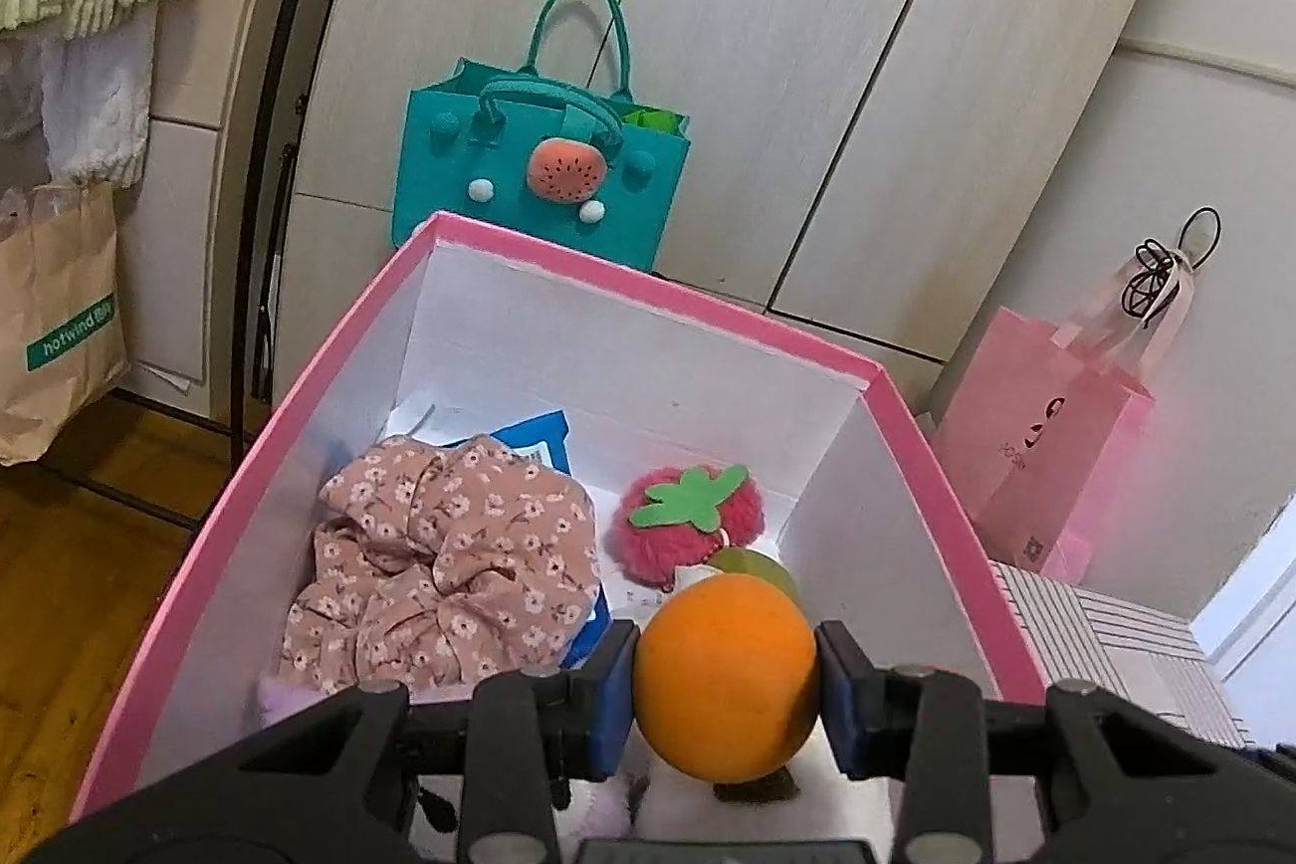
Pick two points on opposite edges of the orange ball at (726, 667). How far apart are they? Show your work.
Real size ≈ 4.1 cm
Endpoints: (726, 574), (726, 782)
Size in the image = 782 - 574 = 208 px
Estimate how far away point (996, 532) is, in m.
0.899
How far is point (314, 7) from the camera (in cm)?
70.6
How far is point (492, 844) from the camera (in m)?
0.062
